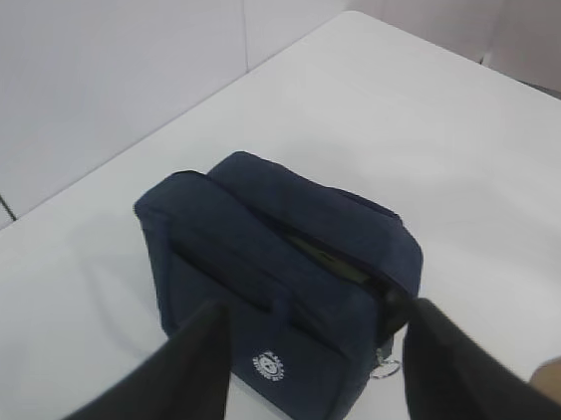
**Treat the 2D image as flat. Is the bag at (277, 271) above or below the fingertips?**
The bag at (277, 271) appears above the fingertips in the 2D image.

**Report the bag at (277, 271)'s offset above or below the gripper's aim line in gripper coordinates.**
You'd move 9.7 cm down.

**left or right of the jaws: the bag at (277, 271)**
Confirmed: left.

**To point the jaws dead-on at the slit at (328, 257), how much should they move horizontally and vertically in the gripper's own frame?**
It's 1.2 cm right and 9.8 cm down.

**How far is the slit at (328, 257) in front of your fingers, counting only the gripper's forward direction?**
About 23.2 cm, forward only.

